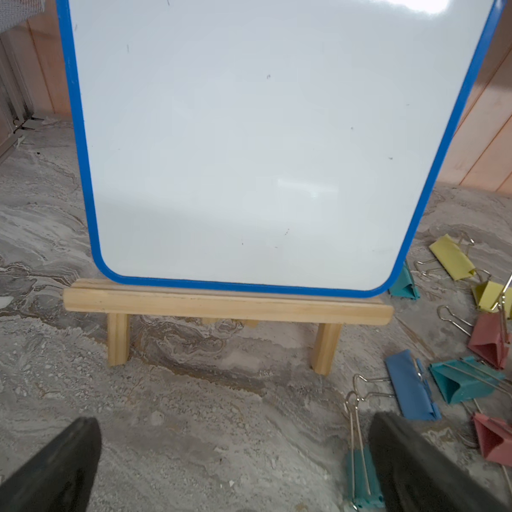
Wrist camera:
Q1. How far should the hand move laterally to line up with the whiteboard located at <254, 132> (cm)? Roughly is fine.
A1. 1 right

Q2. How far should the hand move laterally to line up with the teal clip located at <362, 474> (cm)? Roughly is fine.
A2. 9 right

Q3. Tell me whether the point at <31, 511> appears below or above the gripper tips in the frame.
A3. below

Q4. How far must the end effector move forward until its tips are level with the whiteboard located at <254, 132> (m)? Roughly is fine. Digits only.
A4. 0.11

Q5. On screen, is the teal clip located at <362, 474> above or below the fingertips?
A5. below

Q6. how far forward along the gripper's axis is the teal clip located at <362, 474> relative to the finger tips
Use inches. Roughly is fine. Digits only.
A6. 2

